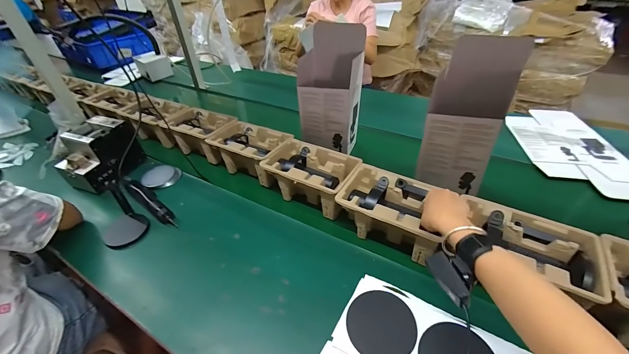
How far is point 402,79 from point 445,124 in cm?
149.8

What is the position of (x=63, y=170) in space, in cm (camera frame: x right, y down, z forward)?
(-70.4, -1.9, 77.3)

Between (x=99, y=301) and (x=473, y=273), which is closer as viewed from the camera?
(x=473, y=273)

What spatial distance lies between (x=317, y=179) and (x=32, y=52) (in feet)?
3.131

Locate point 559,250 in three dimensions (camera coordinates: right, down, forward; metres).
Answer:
(0.431, 0.130, 0.494)

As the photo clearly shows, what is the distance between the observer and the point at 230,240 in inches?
25.71

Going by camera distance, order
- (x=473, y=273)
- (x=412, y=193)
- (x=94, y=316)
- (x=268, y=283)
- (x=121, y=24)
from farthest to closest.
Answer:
(x=121, y=24) > (x=94, y=316) > (x=412, y=193) > (x=268, y=283) > (x=473, y=273)

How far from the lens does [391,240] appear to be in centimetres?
63.3

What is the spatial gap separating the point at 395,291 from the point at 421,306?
0.042 metres

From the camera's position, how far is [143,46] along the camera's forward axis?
63.48 inches

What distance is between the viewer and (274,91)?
1.594 meters

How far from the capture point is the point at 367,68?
1.582 meters

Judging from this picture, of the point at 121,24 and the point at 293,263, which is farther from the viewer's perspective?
the point at 121,24

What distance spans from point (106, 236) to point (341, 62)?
775 millimetres

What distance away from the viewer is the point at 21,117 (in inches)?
43.93

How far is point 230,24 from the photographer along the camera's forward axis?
6.579ft

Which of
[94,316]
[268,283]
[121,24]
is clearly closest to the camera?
[268,283]

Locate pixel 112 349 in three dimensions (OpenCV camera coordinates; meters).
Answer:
(-0.667, 0.569, 0.913)

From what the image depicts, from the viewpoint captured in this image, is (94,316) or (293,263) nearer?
(293,263)

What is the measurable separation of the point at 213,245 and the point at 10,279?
0.420 m

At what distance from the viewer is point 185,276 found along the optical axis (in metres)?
0.586

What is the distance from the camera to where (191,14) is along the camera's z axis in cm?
208.6

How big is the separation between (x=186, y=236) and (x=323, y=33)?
63.8cm
